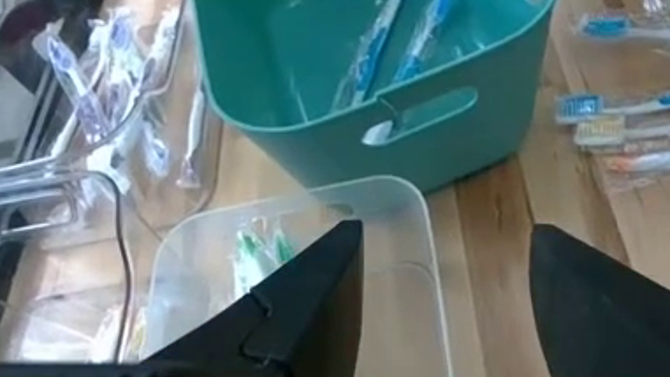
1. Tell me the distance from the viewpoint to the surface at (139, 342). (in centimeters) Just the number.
37
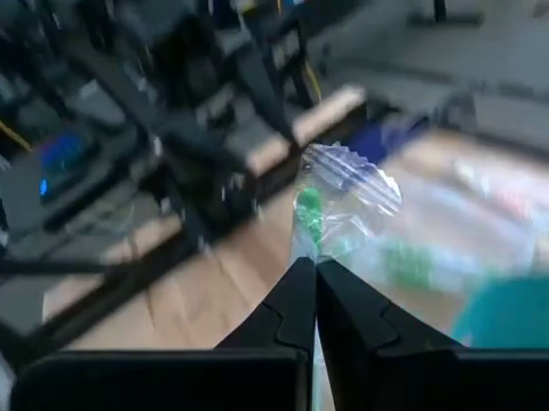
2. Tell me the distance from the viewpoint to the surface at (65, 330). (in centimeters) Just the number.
58
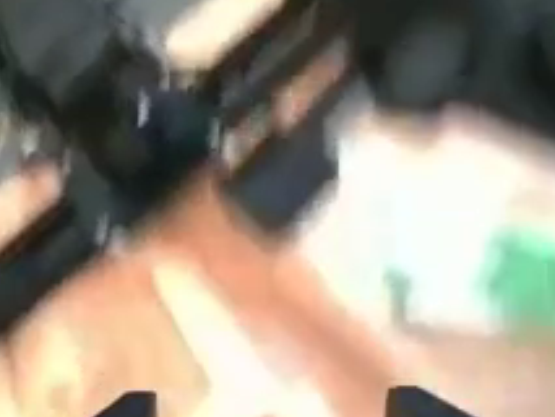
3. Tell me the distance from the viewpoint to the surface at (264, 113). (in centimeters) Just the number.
63
